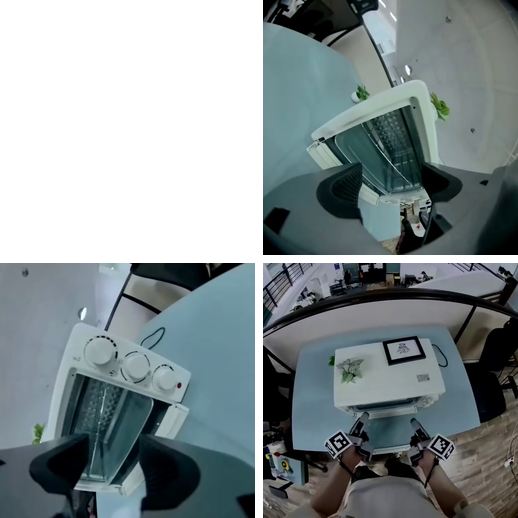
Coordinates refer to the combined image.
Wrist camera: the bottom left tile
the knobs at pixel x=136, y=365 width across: 0.04 meters.
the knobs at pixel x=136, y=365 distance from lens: 0.16 meters.
